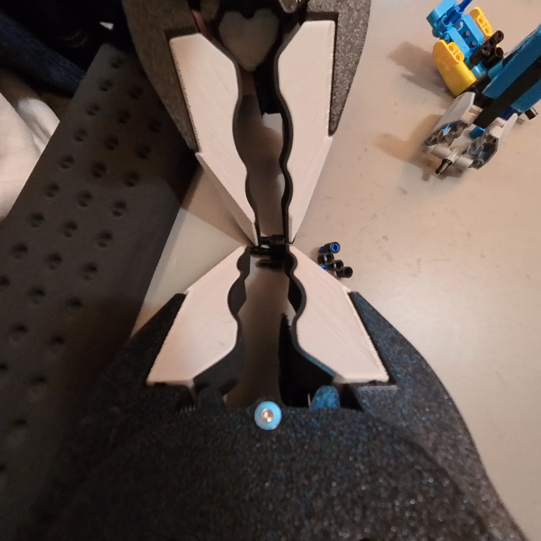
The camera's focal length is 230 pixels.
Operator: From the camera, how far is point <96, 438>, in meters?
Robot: 0.051
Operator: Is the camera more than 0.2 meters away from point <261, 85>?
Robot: No.
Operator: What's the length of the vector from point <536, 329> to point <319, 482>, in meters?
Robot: 0.184
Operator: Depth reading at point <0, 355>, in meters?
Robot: 0.126
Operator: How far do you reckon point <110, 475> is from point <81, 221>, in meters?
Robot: 0.150
